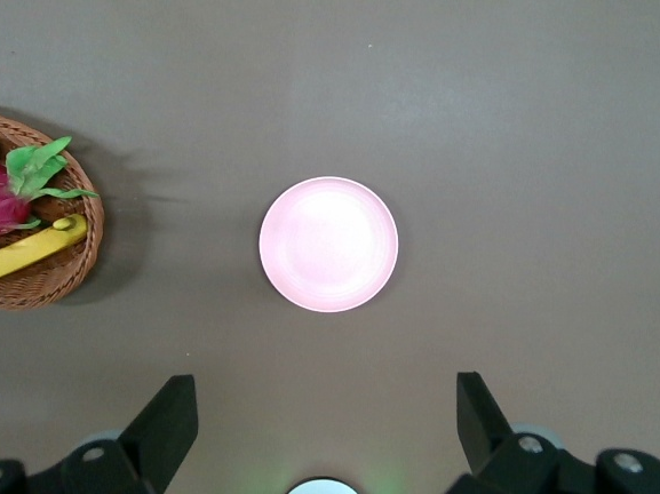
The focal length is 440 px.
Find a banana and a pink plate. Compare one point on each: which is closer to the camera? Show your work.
Banana: pixel (68, 230), depth: about 57.4 cm
Pink plate: pixel (328, 242), depth: about 64.5 cm
Comparison: 57.4 < 64.5
Closer: banana
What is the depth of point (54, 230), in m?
0.57
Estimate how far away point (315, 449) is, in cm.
70.1
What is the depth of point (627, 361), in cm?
70.0
